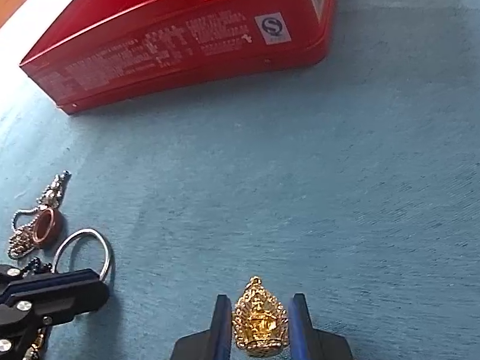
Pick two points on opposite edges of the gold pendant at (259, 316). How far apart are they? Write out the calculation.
Real span ≈ 2.8 cm
Edges: (258, 277), (261, 357)
Apparent span = sqrt((261 - 258)^2 + (357 - 277)^2) = 80 px
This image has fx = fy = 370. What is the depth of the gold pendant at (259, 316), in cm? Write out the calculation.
Distance from the camera = focal length * real span / apparent span = 370 * 2.8 / 80 = 12.9 cm
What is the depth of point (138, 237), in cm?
18.4
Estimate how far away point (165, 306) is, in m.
0.158
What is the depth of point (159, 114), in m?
0.228
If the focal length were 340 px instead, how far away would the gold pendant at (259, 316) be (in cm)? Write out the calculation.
Distance from the camera = focal length * real span / apparent span = 340 * 2.8 / 80 = 11.9 cm
